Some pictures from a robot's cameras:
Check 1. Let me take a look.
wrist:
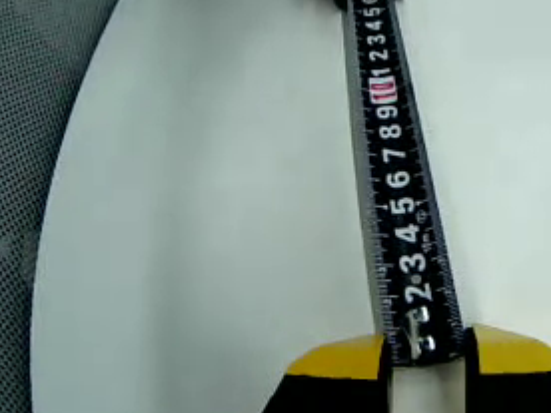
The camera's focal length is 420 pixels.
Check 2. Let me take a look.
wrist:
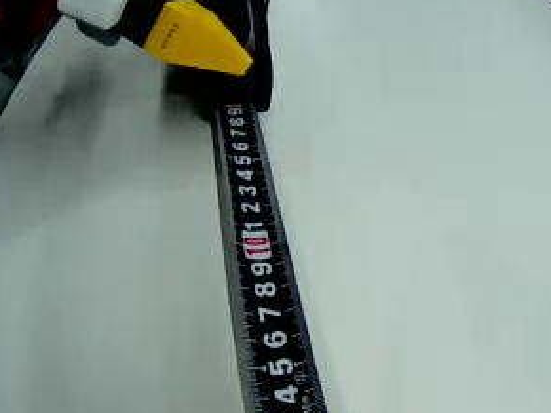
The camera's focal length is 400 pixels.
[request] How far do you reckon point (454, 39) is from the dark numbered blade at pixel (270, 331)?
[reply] 268 millimetres
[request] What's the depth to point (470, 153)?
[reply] 196 millimetres
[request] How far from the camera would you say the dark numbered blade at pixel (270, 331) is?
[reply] 133 millimetres
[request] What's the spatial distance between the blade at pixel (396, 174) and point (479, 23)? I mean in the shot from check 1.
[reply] 95 millimetres
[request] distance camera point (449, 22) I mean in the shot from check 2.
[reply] 296 millimetres
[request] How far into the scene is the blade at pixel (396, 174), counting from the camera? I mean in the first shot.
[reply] 140 millimetres
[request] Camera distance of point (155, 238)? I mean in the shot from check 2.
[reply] 177 millimetres
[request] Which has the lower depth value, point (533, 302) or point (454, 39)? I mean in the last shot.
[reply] point (533, 302)
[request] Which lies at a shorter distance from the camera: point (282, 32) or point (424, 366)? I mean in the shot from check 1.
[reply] point (424, 366)
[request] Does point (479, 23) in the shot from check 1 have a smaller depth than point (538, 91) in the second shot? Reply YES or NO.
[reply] YES
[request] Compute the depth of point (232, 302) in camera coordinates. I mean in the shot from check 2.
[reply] 149 millimetres
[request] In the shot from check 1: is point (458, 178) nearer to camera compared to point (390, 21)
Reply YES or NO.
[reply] YES
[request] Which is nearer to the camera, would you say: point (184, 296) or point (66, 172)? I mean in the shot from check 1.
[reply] point (184, 296)
